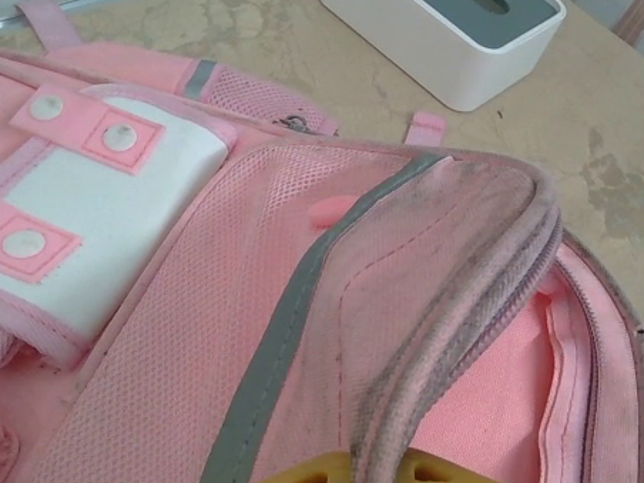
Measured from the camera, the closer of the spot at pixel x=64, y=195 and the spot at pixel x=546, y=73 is the spot at pixel x=64, y=195.
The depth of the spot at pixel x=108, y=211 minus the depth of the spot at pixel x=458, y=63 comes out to -0.202 meters.
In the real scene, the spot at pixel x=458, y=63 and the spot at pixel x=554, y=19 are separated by 0.100 meters, point to point.
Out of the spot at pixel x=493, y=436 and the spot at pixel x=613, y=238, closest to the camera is the spot at pixel x=493, y=436.
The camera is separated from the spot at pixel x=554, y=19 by 0.442 meters.
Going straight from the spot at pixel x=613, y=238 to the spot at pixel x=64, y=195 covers 0.367 meters.
